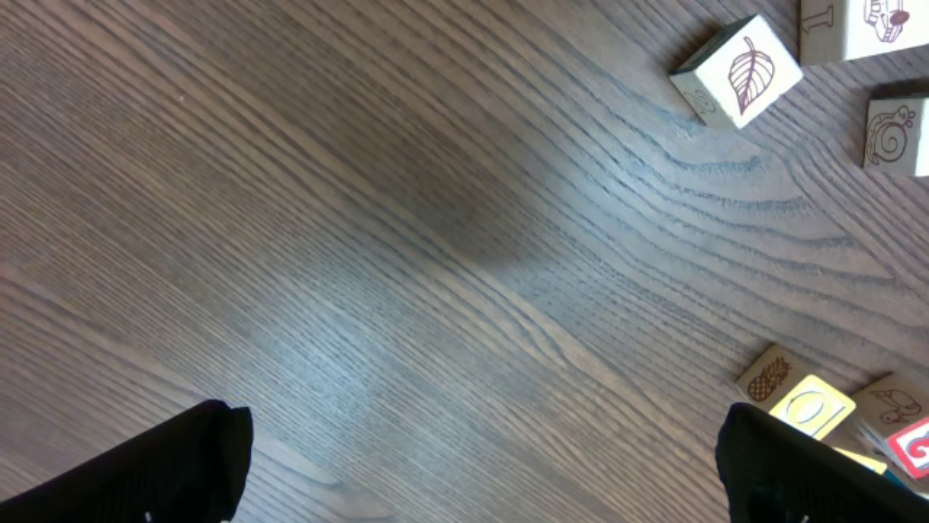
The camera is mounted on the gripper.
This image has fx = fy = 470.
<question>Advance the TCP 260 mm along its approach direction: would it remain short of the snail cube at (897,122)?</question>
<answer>no</answer>
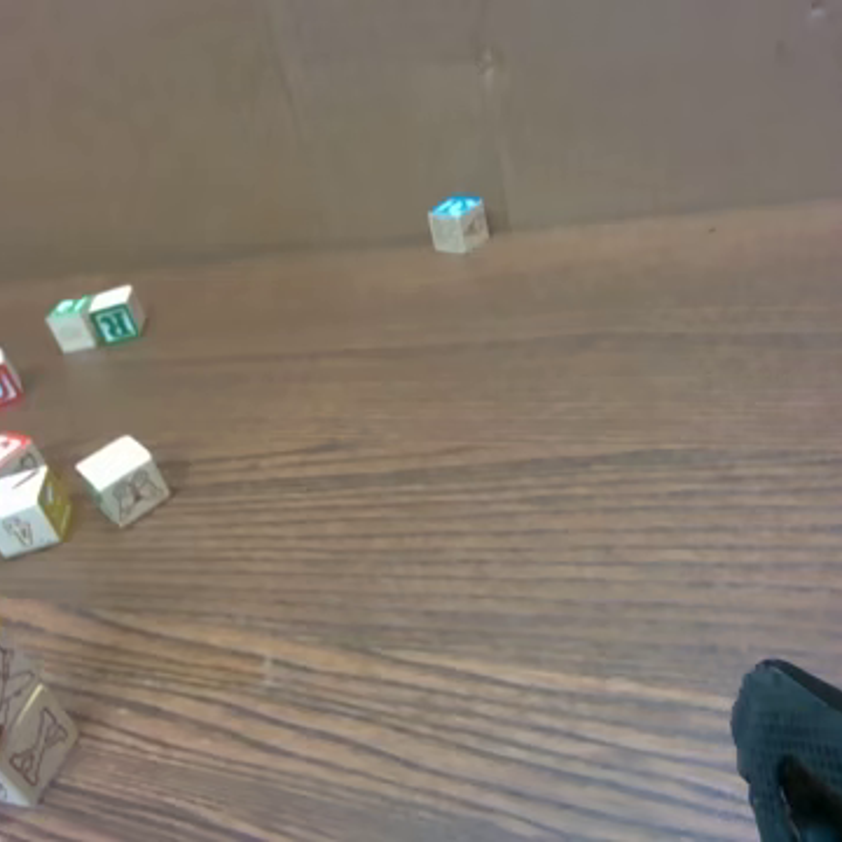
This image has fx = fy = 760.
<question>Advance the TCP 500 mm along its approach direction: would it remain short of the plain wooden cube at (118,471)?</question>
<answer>no</answer>
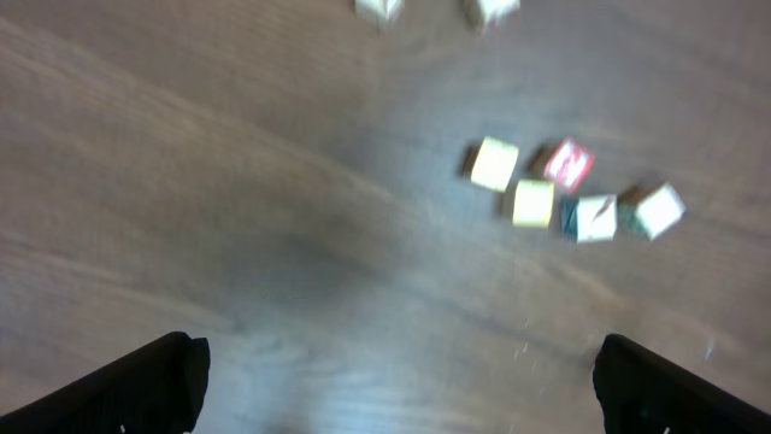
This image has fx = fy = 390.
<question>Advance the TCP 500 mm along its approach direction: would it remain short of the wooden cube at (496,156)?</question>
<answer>no</answer>
